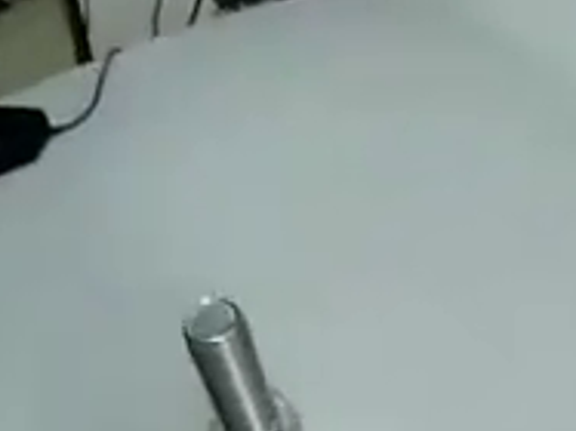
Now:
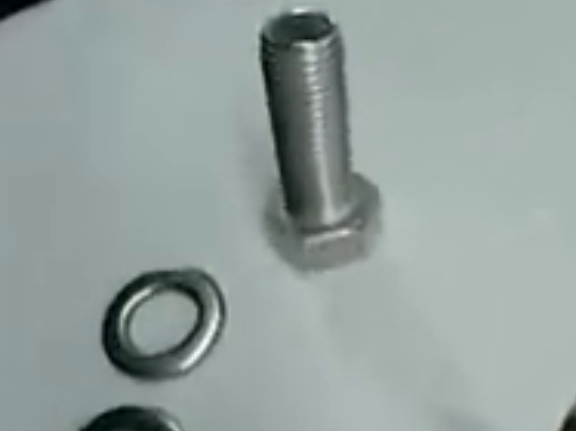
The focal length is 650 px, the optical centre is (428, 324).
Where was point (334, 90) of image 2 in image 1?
[247, 360]
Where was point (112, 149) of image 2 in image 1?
[90, 344]
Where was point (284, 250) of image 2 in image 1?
out of view
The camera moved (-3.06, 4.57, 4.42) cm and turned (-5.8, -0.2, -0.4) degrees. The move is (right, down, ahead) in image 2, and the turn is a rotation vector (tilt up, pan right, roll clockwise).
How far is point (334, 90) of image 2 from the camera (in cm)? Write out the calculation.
Match in image 1: (247, 360)
Lens distortion: too large to triangulate
Estimated depth ≈ 14.2 cm
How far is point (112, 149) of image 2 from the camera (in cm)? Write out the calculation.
Match in image 1: (90, 344)
Lens distortion: too large to triangulate
Estimated depth ≈ 21.0 cm
